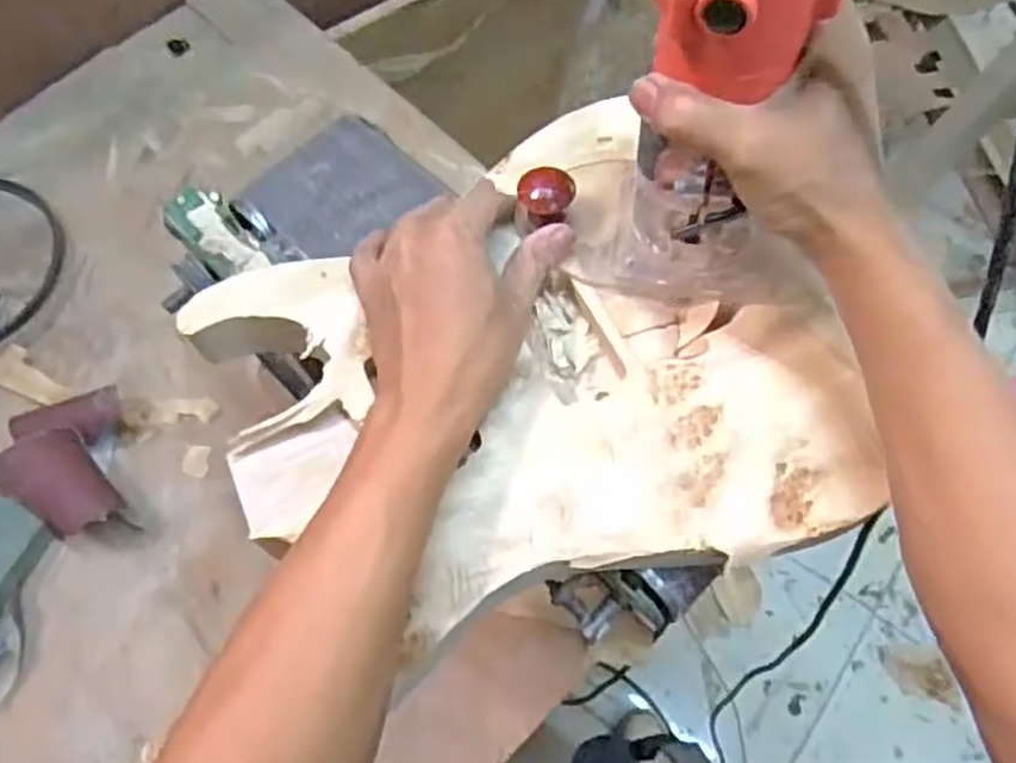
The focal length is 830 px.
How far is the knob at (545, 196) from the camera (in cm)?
48.7
